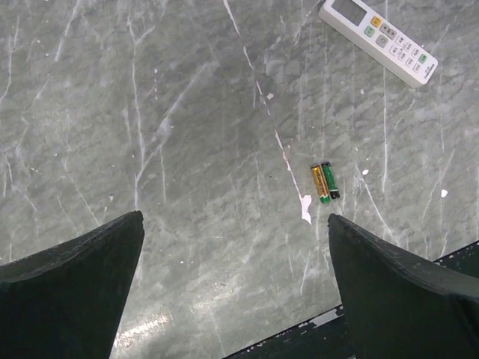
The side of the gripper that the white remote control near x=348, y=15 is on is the right.
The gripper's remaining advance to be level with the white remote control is 0.29 meters.
